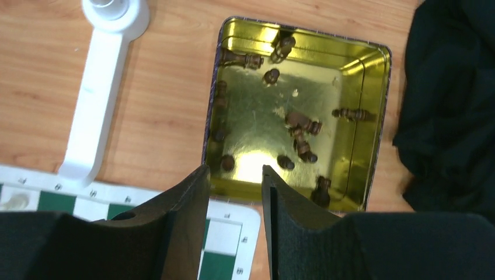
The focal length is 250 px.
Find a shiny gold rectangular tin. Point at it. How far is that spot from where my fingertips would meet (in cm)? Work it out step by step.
Where the fingertips would meet: at (235, 171), depth ≈ 14.9 cm
Shiny gold rectangular tin: at (334, 69), depth ≈ 29.1 cm
Ahead = object depth − fingertip depth = 29.1 − 14.9 = 14.2 cm
Right of the fingertips ≈ 11.0 cm
Down from the fingertips ≈ -10.0 cm
Distance = √(ahead² + right² + down²) = √(14.2² + 11.0² + (-10.0)²) = 20.6 cm
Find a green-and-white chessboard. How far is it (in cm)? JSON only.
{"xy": [31, 192], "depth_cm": 26.6}
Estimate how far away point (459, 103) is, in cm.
26.4
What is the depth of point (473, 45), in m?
0.27
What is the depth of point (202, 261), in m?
0.29
